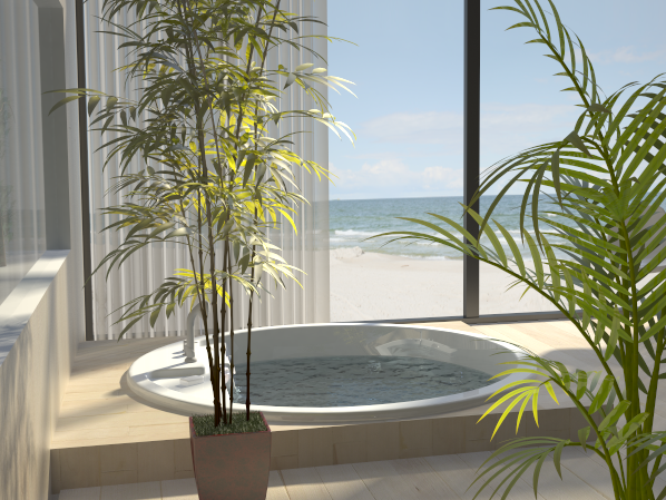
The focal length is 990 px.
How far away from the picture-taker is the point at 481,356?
4304mm

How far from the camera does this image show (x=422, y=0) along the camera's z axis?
51.0 feet

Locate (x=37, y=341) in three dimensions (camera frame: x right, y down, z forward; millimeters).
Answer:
(-778, 241, 2682)

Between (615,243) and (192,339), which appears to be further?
(615,243)

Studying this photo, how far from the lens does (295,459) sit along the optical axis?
123 inches

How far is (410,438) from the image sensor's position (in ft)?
10.5

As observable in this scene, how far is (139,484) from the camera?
3.02 meters

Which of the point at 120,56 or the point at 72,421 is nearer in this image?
the point at 72,421

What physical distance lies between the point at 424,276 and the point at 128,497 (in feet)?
43.5

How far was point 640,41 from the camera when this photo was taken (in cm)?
1542

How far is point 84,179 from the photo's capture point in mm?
5026

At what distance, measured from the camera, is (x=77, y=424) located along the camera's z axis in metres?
3.23

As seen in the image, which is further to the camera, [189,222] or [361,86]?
[361,86]

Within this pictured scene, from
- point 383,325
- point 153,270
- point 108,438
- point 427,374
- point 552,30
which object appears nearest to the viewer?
point 108,438

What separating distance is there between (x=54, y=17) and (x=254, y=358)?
171 cm

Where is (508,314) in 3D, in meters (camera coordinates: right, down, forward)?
(1.00, 0.37, 5.59)

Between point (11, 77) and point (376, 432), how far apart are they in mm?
1520

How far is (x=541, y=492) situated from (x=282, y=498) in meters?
0.75

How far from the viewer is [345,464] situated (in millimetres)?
3150

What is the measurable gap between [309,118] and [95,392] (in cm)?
203

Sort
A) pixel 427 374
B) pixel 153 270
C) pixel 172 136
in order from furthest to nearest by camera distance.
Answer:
pixel 153 270 → pixel 427 374 → pixel 172 136

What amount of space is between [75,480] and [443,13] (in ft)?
44.5

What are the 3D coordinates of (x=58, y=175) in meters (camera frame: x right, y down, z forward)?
(-1.11, -0.30, 4.08)
